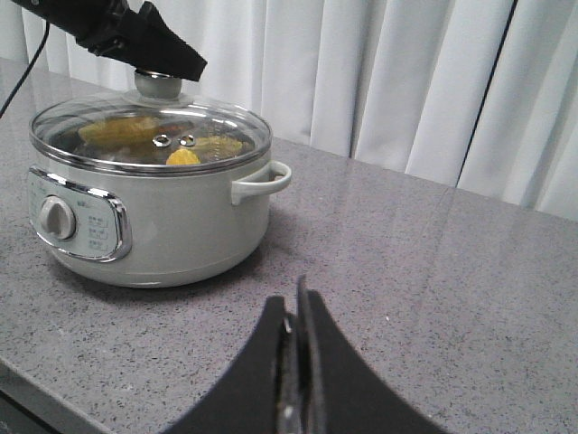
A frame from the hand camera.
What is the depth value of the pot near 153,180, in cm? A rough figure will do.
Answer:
37
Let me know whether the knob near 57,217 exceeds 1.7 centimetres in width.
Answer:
Yes.
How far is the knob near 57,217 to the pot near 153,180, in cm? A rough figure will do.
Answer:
9
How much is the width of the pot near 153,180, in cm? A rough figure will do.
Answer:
23
